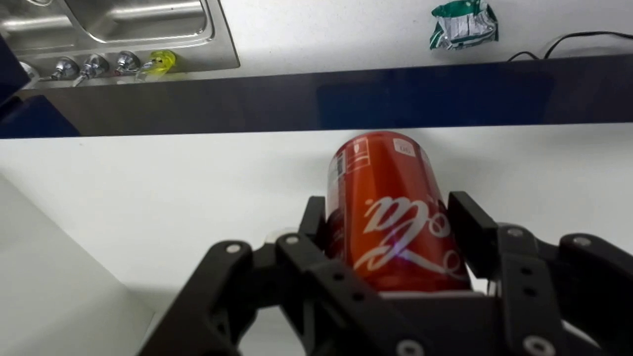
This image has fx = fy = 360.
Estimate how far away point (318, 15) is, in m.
0.834
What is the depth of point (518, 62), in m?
0.252
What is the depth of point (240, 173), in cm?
26.7
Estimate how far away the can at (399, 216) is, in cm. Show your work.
Actual size ≈ 5.0 cm
Edges: (329, 241), (442, 202)
Size in pixels = √((442 - 329)² + (241 - 202)²) = 120 px
Depth = focal length · actual size / size in pixels = 360 · 5.0 / 120 = 15.0 cm
